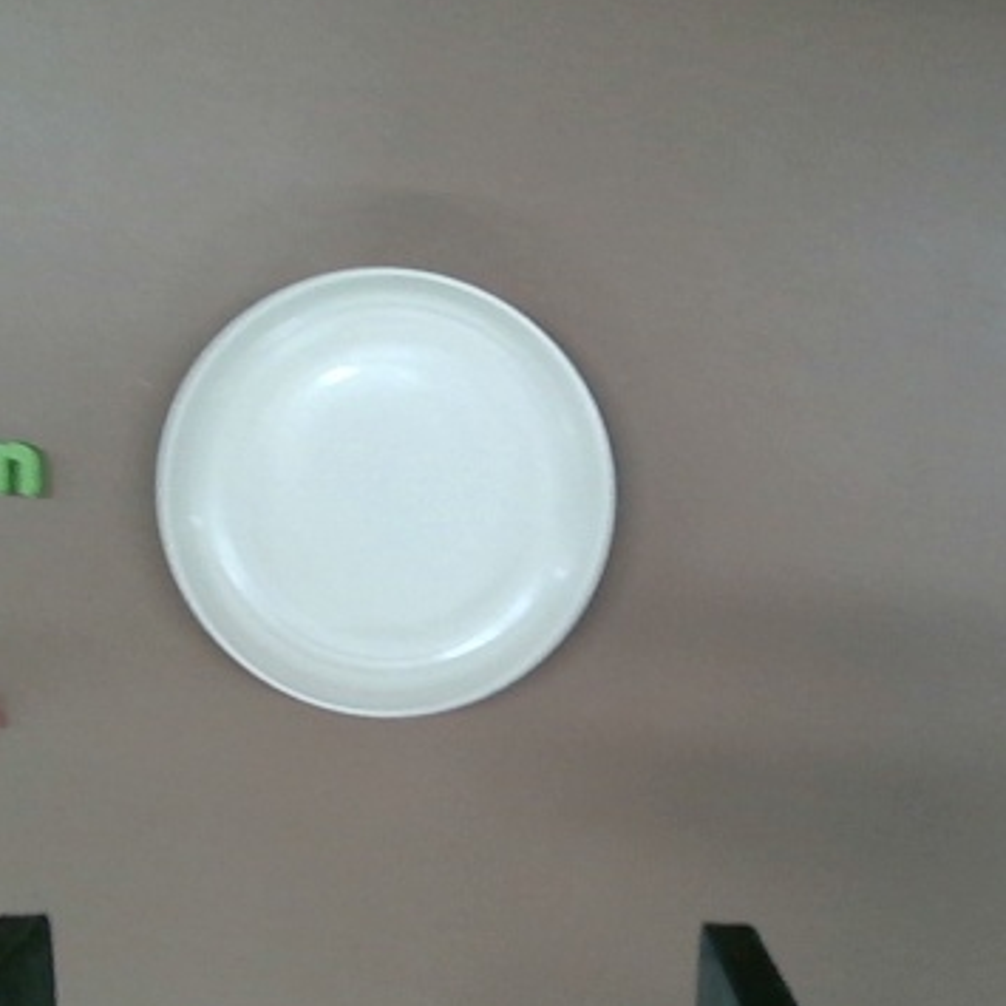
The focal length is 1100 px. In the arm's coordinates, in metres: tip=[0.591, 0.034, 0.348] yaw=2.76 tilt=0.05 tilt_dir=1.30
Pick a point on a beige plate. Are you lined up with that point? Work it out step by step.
Beige plate: at (383, 491)
Going straight down, the gripper lands at: (421, 552)
Error right in the picture ≈ -0.017 m
Error up in the picture ≈ 0.028 m
Picture right, in the arm's axes = (cos(yaw), sin(yaw)) = (cos(2.76), sin(2.76)) = (-0.928, 0.372)
Picture up, in the arm's axes = (-sin(yaw), cos(yaw)) = (-0.372, -0.928)
Move = error right × picture right + error up × picture up = -0.017 × (-0.928, 0.372) + 0.028 × (-0.372, -0.928) = (0.005, -0.032) m
Target = tip + move = (0.591, 0.034) + (0.005, -0.032) = (0.596, 0.002) m
Length of the move = √(0.005² + (-0.032)²) = 0.032 m
Lined up (within 0.02 m)? 0.032 ≥ 0.02, so no
